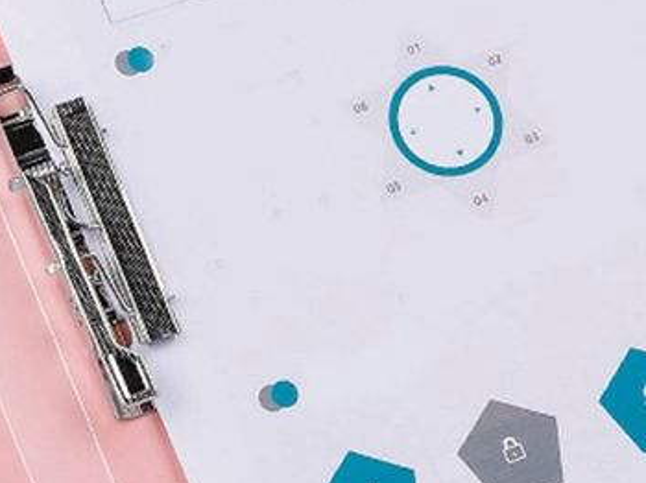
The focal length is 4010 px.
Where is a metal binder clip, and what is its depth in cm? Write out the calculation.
Location: (87, 235)
Edge pixels: (6, 65), (154, 404)
Apparent size = √((154 − 6)² + (404 − 65)²) = 370 px
Physical size ≈ 10.0 cm
Distance = focal length × physical size / apparent size = 4010 × 10.0 / 370 = 108.4 cm
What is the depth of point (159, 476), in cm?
107.8
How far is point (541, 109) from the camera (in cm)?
110.2
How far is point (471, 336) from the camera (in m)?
1.09
